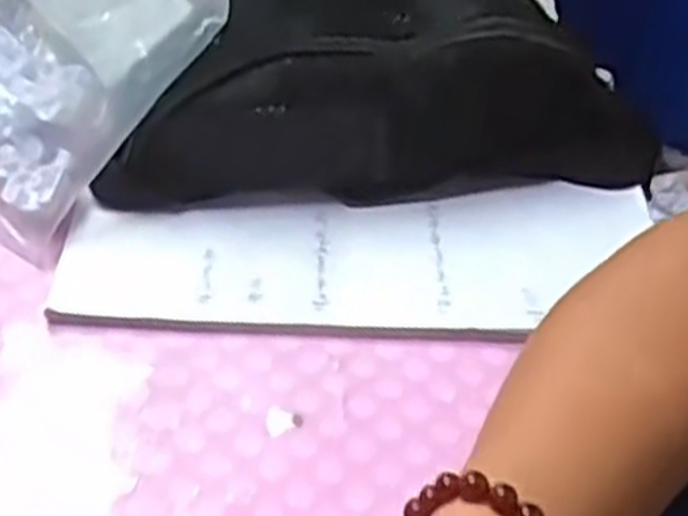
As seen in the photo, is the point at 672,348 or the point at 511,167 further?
the point at 511,167

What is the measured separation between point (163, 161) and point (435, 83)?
145 mm

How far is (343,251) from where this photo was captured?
0.534 m

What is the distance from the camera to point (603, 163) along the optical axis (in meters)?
0.578

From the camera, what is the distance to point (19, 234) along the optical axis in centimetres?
54.0

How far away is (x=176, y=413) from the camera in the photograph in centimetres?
46.7

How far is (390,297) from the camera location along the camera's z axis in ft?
1.653

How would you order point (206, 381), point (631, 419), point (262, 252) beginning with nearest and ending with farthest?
point (631, 419)
point (206, 381)
point (262, 252)

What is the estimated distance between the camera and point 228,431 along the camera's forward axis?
0.456m

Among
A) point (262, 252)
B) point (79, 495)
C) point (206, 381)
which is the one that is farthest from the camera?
point (262, 252)

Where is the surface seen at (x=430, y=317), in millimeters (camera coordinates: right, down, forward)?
(41, 28, 498)

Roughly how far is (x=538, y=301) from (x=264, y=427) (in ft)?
0.488

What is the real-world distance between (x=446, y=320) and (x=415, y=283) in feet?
0.093

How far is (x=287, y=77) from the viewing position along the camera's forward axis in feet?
1.711

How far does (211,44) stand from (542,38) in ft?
0.576

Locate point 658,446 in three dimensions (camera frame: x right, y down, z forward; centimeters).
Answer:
(9.5, 5.7, 31.9)

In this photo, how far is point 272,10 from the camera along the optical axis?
557 millimetres

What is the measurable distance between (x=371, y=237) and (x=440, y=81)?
3.45 inches

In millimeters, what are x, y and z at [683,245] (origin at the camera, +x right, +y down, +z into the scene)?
(116, -4, 358)

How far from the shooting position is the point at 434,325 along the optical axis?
494 millimetres

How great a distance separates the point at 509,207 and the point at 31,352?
0.837ft

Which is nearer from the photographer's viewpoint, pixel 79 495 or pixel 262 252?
pixel 79 495

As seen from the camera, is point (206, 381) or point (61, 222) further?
point (61, 222)
